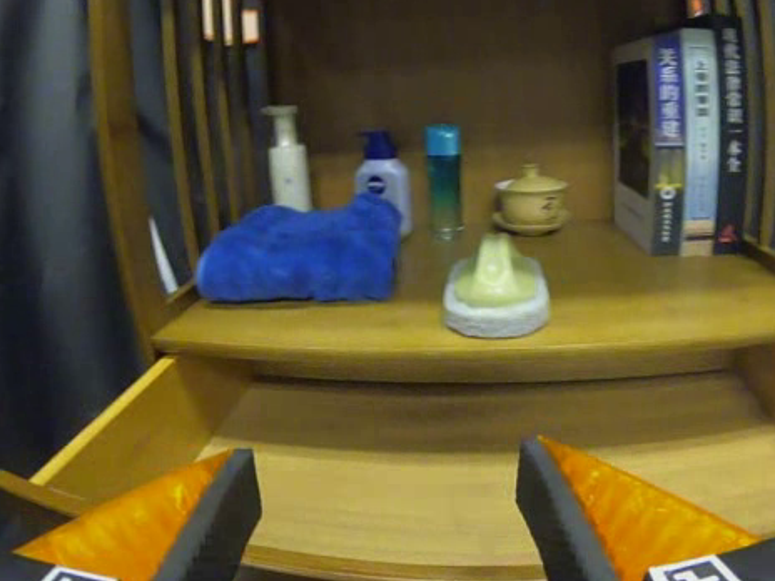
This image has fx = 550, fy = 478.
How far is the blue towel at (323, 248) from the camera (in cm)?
47.3
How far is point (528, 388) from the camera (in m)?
0.51
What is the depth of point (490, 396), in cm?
50.7
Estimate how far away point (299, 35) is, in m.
0.68
